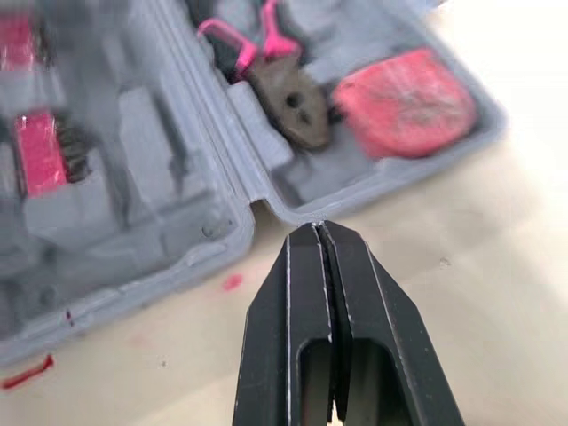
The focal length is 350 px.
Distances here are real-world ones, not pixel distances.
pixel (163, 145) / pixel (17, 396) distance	0.115 meters
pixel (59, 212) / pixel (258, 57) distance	0.116 meters
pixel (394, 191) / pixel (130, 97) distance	0.133 meters
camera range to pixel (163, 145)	0.159 meters
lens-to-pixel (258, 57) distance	0.172 meters
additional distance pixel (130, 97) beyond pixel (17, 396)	0.037 meters
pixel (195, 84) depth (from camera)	0.168 meters
